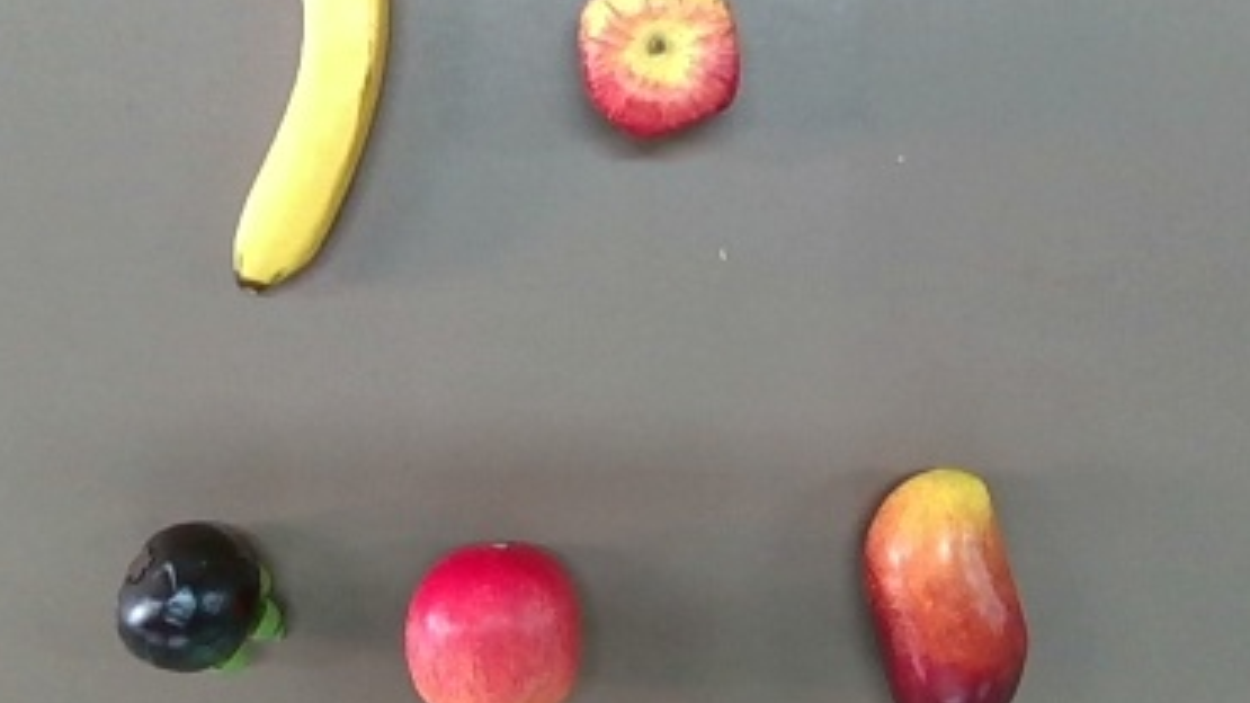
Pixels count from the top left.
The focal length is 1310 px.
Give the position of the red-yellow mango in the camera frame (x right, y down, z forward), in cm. [13.9, 12.6, 55.3]
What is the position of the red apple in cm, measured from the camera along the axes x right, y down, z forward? [1.5, -9.9, 51.3]
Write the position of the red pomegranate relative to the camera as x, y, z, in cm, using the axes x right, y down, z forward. [-5.2, 13.5, 53.3]
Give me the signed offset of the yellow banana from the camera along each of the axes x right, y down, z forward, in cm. [-12.4, -10.3, 53.5]
